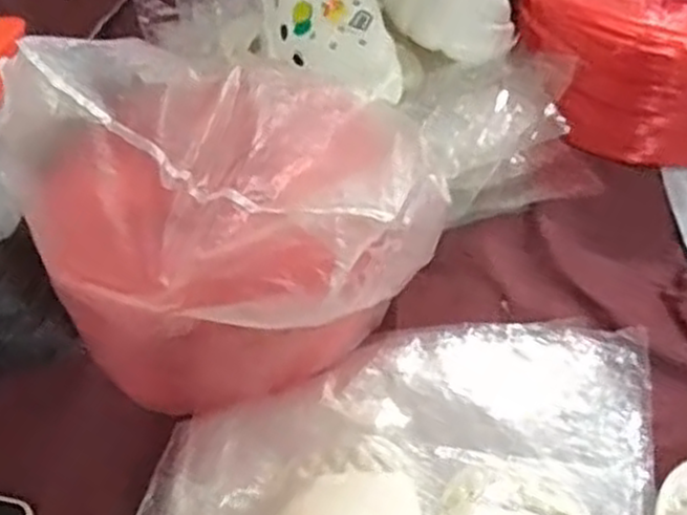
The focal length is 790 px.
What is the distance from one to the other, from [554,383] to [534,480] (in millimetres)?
83

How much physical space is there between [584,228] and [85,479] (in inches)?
18.77

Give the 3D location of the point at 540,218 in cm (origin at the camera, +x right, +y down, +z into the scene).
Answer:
(17.8, -3.3, 73.6)

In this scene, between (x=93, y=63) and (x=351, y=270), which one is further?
(x=93, y=63)

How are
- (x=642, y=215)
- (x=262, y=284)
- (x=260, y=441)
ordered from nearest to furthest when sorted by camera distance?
(x=262, y=284) → (x=260, y=441) → (x=642, y=215)

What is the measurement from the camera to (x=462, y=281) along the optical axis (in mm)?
692

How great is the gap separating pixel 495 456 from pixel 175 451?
0.721 feet

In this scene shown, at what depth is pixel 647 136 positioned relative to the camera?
78.8cm

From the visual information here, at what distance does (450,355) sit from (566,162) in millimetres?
282

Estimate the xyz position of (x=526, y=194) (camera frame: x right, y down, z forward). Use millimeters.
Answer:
(167, -56, 752)

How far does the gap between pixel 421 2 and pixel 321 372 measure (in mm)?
391

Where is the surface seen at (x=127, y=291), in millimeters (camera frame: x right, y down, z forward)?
(-144, 23, 513)

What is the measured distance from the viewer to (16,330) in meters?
0.610

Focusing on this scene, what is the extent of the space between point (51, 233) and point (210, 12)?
43.1 cm

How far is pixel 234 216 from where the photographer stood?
1.704ft

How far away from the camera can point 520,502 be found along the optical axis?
0.497 meters

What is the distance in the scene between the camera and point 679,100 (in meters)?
0.767

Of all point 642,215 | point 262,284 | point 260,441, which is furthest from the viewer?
point 642,215

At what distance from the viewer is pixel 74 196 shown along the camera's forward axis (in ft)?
1.812

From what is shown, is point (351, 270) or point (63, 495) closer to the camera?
point (351, 270)

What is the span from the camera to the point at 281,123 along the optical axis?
23.26 inches

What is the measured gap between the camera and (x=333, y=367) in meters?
0.599

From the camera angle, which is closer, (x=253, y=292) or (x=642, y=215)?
(x=253, y=292)
